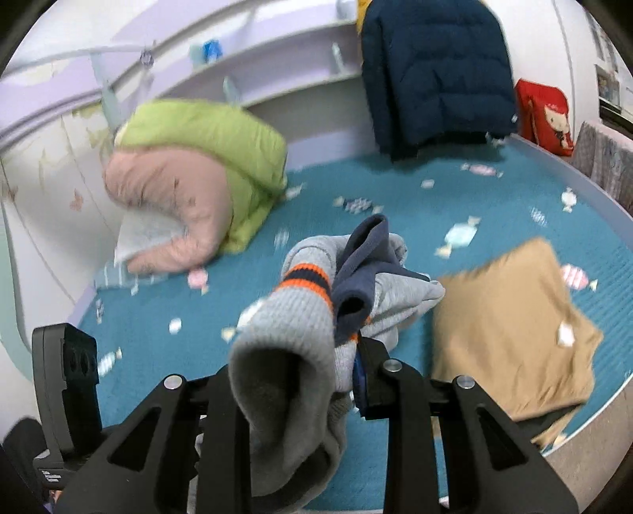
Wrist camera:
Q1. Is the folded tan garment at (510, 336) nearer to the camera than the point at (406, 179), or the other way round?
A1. folded tan garment at (510, 336)

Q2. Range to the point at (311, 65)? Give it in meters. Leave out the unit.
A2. 0.753

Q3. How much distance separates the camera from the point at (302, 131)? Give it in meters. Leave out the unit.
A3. 0.980

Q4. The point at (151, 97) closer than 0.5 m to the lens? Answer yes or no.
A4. No.

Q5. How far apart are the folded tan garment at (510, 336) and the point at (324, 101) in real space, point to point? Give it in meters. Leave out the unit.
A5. 1.036

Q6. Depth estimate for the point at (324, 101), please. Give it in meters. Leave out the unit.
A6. 0.884

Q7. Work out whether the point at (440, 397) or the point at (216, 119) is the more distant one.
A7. point at (216, 119)

